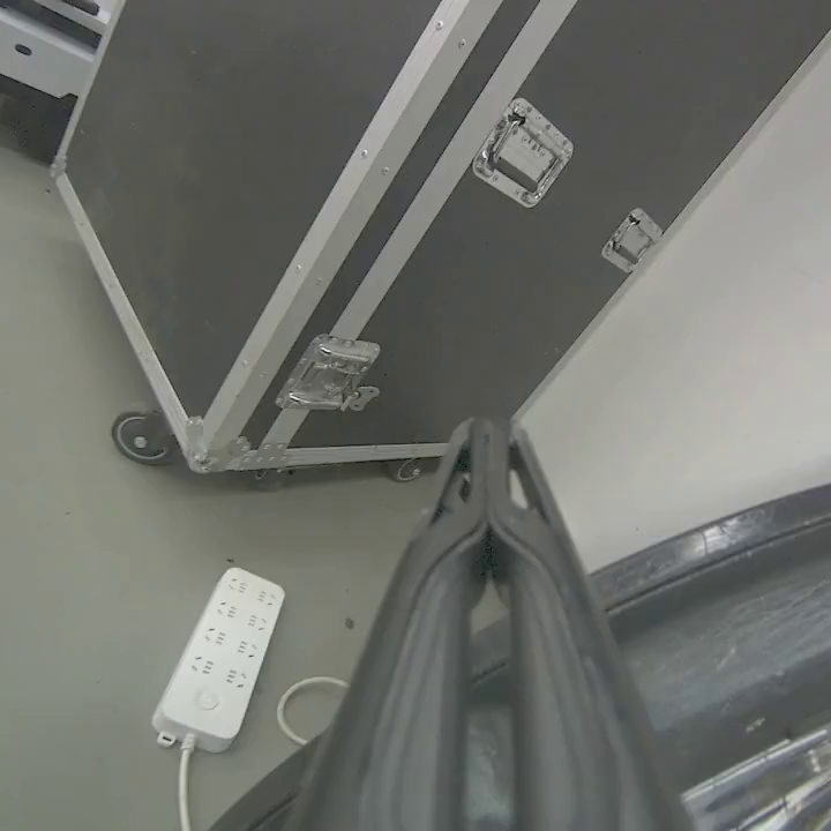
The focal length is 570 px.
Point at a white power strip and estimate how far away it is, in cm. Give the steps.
Pixel: (222, 657)
Edge pixels: (186, 649), (255, 682)
Apparent size = √((255 − 186)² + (682 − 649)²) = 76 px
Actual size ≈ 9.8 cm
Distance from the camera = focal length × actual size ÷ apparent size = 570 × 9.8 ÷ 76 = 73.5 cm
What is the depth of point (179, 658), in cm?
71.6
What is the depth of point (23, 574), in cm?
67.9
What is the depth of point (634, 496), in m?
1.184
